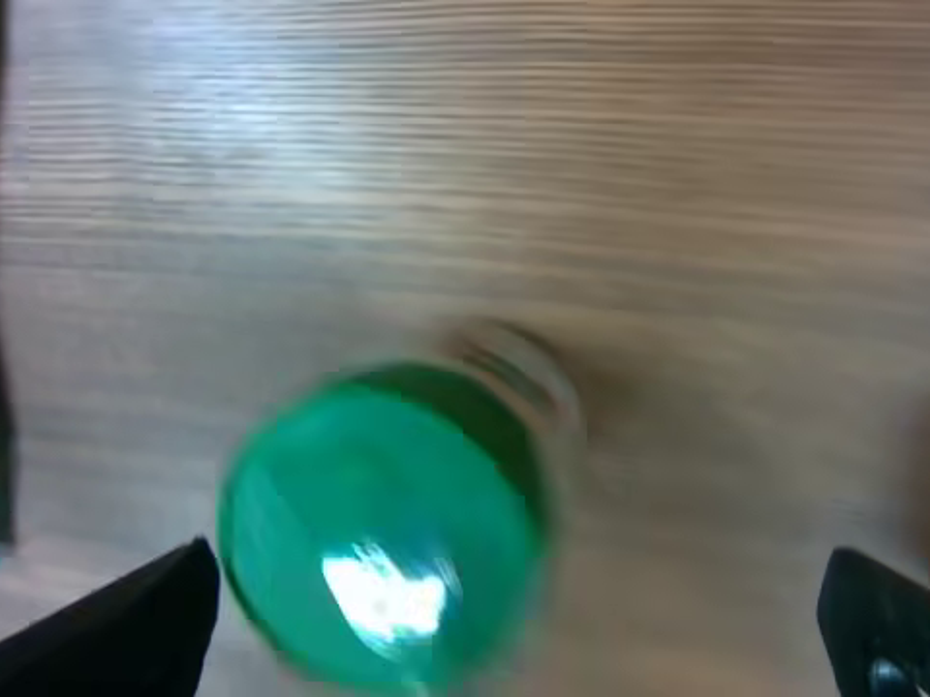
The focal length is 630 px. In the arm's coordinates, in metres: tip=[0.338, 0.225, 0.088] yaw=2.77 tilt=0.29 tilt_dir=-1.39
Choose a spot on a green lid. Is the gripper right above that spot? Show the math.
Green lid: at (384, 515)
Spot straight below the gripper: (537, 515)
Error right in the picture ≈ -0.027 m
Error up in the picture ≈ 0.000 m
Picture right, in the arm's axes = (cos(yaw), sin(yaw)) = (cos(2.77), sin(2.77)) = (-0.932, 0.363)
Picture up, in the arm's axes = (-sin(yaw), cos(yaw)) = (-0.363, -0.932)
Move = error right * picture right + error up * picture up = -0.027 * (-0.932, 0.363) + 0.000 * (-0.363, -0.932) = (0.025, -0.010) m
Goal = tip + move = (0.338, 0.225) + (0.025, -0.010) = (0.363, 0.215) m
Distance to move = sqrt(0.025^2 + (-0.010)^2) = 0.027 m
Lined up (within 0.02 m)? 0.027 >= 0.02, so no
